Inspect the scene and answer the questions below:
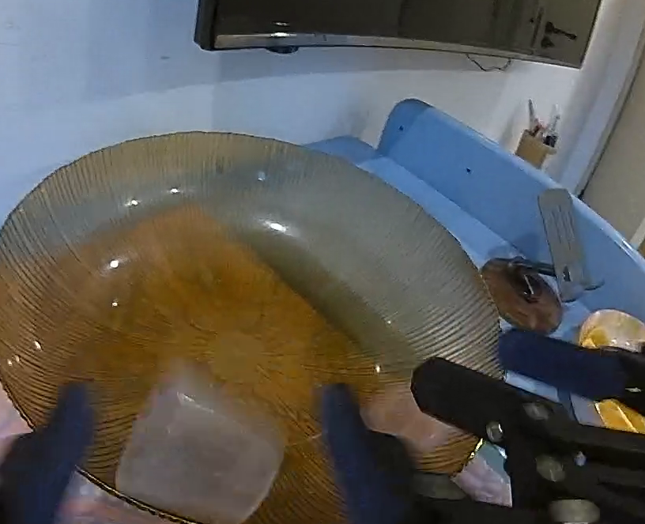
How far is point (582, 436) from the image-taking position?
9.8 centimetres

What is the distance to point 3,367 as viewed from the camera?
0.154m

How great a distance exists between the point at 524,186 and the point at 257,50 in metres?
0.297

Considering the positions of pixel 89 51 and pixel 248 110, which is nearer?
pixel 89 51

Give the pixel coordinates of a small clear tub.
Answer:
(200, 459)

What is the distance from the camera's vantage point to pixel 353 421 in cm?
10.3

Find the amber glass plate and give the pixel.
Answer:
[231, 322]

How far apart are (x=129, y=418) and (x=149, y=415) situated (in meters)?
0.011

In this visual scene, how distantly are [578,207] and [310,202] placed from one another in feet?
0.924

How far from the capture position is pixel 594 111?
219.0cm

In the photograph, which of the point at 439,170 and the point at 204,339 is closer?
the point at 204,339

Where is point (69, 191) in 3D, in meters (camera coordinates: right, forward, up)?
(-0.141, 0.244, 0.041)

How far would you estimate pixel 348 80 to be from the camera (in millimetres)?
527

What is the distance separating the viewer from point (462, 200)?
53.1cm

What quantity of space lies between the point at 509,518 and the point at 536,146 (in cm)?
114.9

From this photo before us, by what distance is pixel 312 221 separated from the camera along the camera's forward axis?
34.1 centimetres

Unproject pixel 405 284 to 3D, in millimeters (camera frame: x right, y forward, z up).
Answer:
(54, 313, -14)

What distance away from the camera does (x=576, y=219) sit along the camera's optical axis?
1.311ft

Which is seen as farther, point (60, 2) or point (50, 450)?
point (60, 2)
